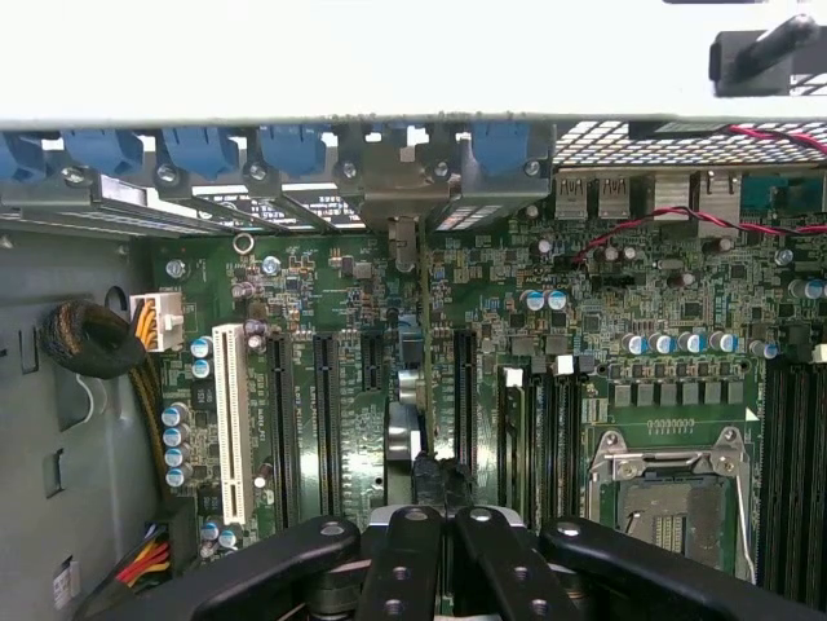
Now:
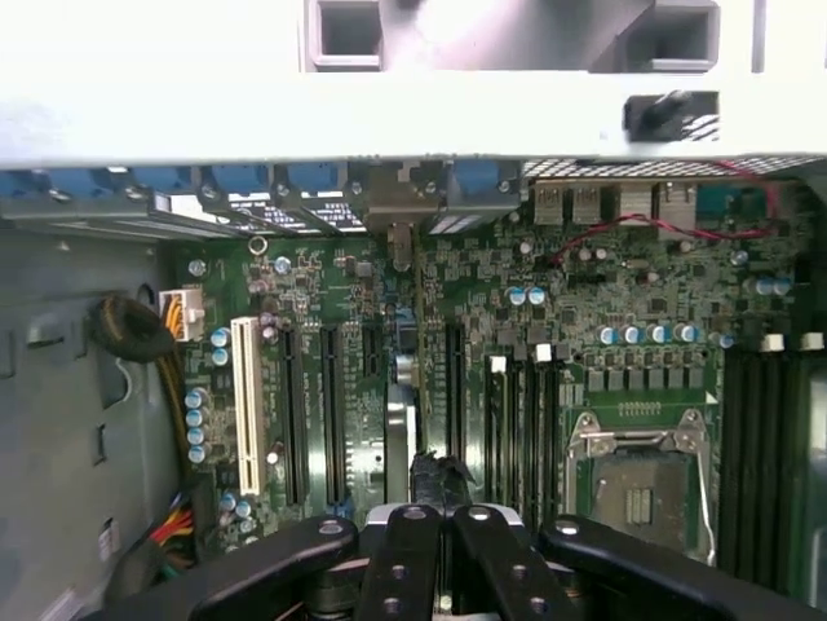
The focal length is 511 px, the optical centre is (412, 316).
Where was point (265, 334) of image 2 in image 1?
[251, 343]
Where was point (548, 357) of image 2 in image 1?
[570, 370]
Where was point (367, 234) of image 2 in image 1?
[366, 231]
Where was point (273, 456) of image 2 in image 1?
[260, 479]
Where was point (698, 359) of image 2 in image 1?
[737, 371]
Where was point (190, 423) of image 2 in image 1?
[168, 443]
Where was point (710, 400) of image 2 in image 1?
[750, 417]
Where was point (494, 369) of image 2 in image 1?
[509, 383]
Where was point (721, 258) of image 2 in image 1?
[764, 257]
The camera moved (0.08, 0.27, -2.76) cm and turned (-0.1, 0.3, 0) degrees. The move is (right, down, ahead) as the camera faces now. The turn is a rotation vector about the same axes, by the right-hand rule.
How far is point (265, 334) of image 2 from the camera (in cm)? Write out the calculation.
Match in image 1: (251, 343)
Lens distortion: small
With the camera's turn undone = (251, 343) rotated by (0.1, -0.3, 0) degrees = (248, 342)
Disparity in x = 248 − 265 = -17 px
Pixels from centre = 248 − 412 = -164 px
Depth = (focal length × move right − pixels from centre × move ahead) ÷ disparity = (511 × 0.08 − (-164) × (-2.76)) ÷ (-17) = (40.88 − 452.64) ÷ (-17) = -411.76 ÷ (-17) = 24.2 cm
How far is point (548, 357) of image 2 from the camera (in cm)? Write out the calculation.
Match in image 1: (570, 370)
Lens distortion: small
With the camera's turn undone = (570, 370) rotated by (0.1, -0.3, 0) degrees = (567, 369)
Disparity in x = 567 − 548 = 19 px
Pixels from centre = 567 − 412 = 155 px
Depth = (focal length × move right − pixels from centre × move ahead) ÷ disparity = (511 × 0.08 − 155 × (-2.76)) ÷ 19 = (40.88 − (-427.8)) ÷ 19 = 468.68 ÷ 19 = 24.7 cm
